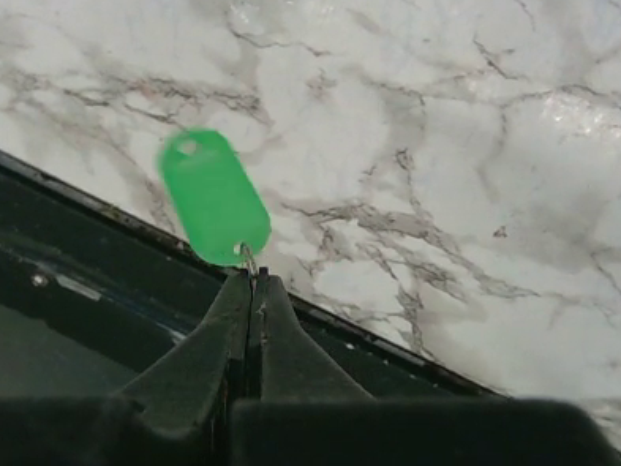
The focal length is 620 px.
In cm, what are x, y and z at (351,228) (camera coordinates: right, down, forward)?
(2.4, -0.3, 37.7)

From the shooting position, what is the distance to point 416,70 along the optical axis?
315 mm

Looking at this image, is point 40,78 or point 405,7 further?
point 40,78

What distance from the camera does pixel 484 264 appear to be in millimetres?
368

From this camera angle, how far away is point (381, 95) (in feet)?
1.073

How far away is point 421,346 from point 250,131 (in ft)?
0.590

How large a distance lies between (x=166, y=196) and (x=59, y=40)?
0.374 ft

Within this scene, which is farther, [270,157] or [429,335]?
[429,335]

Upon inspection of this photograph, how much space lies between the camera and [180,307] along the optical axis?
0.447 metres

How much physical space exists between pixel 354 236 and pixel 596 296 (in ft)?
0.466

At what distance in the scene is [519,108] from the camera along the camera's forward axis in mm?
314

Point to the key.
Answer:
[212, 193]

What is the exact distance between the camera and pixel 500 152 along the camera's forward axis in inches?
12.94

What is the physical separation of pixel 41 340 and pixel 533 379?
376 millimetres

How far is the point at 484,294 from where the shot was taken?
38.0 cm

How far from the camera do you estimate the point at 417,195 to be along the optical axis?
0.354m

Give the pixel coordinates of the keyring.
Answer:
(242, 250)

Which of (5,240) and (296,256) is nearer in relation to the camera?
(296,256)

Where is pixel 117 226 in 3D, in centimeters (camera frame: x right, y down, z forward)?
(-13.3, -0.4, 42.2)
